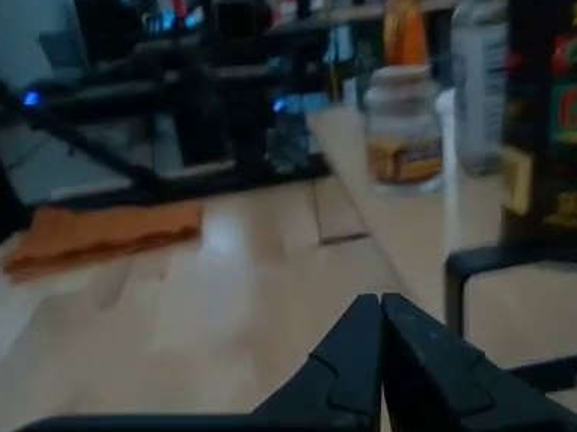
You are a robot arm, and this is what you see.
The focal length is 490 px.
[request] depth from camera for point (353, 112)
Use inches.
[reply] 18.2 inches.
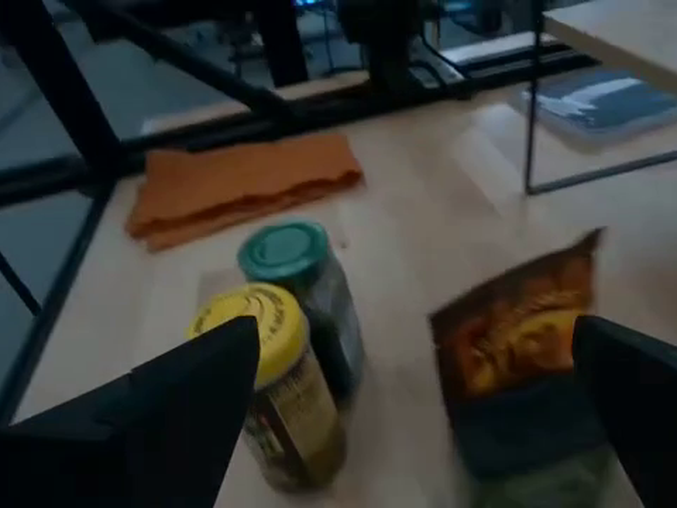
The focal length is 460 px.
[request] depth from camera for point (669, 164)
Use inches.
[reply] 15.2 inches.
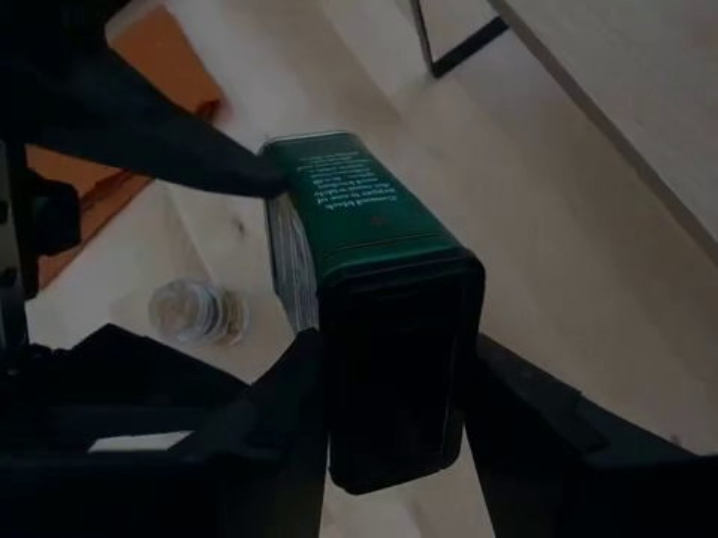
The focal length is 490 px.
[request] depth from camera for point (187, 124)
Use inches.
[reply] 4.5 inches.
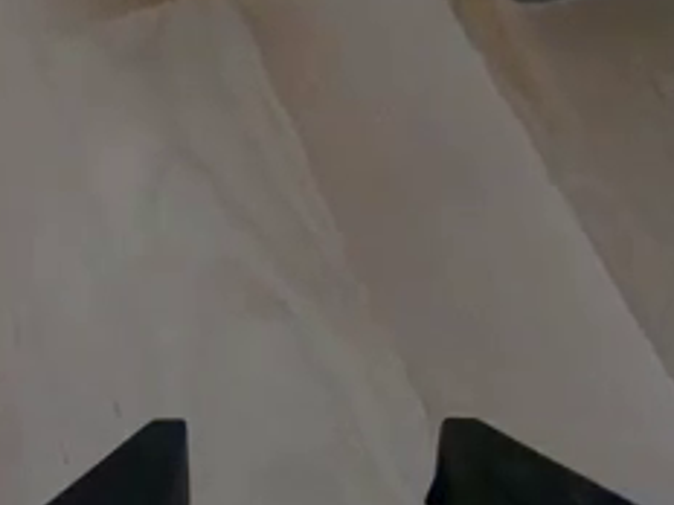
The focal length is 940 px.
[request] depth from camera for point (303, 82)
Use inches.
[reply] 8.0 inches.
